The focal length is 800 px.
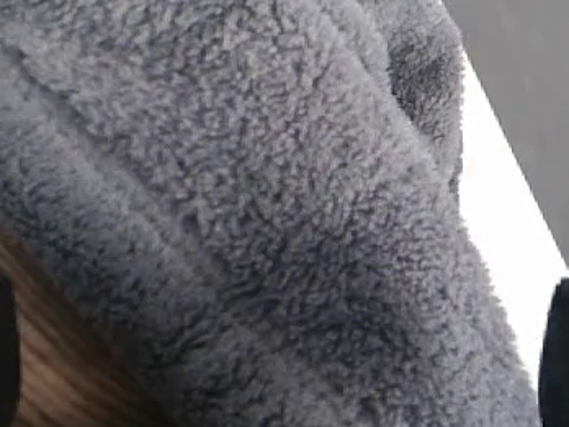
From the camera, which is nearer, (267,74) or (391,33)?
(267,74)

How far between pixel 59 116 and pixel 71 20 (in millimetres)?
18

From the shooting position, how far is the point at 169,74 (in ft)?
0.466

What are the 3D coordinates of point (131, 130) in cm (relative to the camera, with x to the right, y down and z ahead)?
(-2.7, -1.4, 13.9)

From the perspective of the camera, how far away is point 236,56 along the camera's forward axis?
0.467 ft

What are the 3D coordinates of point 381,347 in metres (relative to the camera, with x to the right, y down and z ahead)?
(0.016, 0.022, 0.138)

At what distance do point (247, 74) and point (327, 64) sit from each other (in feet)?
0.050

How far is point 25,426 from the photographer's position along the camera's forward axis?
0.129 meters

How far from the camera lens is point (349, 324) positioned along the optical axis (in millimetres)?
138

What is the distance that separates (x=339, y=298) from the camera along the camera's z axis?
13.9 centimetres

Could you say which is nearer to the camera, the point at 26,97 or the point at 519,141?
the point at 26,97

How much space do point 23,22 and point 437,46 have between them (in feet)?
0.528

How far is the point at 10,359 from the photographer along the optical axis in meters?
0.118

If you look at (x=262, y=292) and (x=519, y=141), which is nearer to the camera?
(x=262, y=292)

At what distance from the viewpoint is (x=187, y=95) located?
0.142 metres

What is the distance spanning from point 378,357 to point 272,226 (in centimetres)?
2.8

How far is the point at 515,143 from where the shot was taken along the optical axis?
0.830 metres

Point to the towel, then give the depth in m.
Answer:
[210,116], 0.141 m
